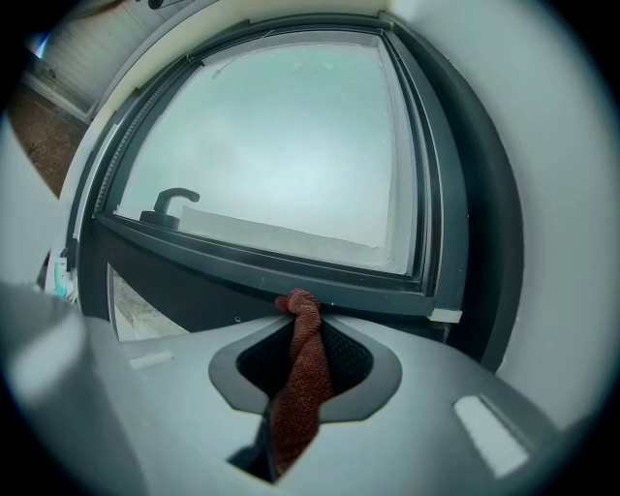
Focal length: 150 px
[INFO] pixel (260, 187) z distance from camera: 207 mm
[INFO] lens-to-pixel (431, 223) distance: 111 mm
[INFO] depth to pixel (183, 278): 125 mm
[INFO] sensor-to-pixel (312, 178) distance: 201 mm
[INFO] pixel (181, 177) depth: 229 mm
